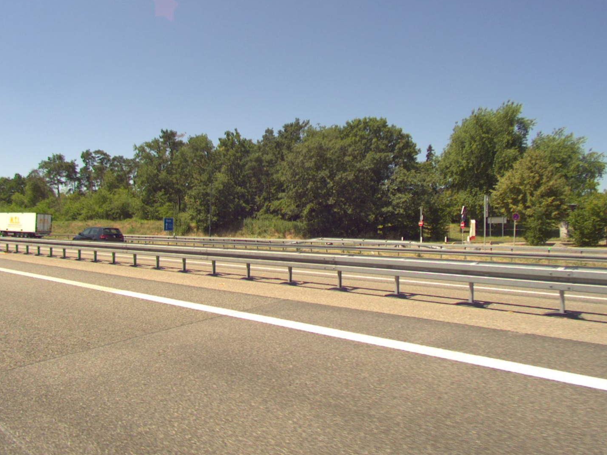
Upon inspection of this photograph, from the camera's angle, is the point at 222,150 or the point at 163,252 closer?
the point at 163,252

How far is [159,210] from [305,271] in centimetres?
6022

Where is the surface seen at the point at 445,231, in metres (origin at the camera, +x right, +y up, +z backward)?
(16.95, -0.50, -53.43)

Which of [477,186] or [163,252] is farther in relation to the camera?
[477,186]

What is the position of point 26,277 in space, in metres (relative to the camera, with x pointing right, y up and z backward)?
(-7.35, -1.30, -10.64)

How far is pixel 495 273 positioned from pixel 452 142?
219 feet

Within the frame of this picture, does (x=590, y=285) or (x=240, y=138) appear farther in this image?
(x=240, y=138)

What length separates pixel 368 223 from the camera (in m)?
53.8

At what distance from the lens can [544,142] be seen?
6100 centimetres

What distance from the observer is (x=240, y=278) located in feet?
35.9

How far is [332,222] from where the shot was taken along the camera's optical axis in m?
52.2

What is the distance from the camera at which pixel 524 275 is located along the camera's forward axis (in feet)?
23.3

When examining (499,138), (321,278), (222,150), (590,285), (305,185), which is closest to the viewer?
(590,285)

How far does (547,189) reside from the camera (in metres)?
40.2

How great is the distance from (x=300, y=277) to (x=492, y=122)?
6015cm

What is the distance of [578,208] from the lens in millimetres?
38446

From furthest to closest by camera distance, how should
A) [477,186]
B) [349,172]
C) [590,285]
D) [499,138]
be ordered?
[477,186]
[499,138]
[349,172]
[590,285]

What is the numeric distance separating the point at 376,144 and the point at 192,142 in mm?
31396

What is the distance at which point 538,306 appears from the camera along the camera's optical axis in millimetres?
7531

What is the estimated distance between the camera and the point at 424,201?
1976 inches

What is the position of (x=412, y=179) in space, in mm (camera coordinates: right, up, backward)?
(12325, 5318, -50145)

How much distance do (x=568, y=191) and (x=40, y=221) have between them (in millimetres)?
68200

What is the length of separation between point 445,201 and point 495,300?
48034 millimetres
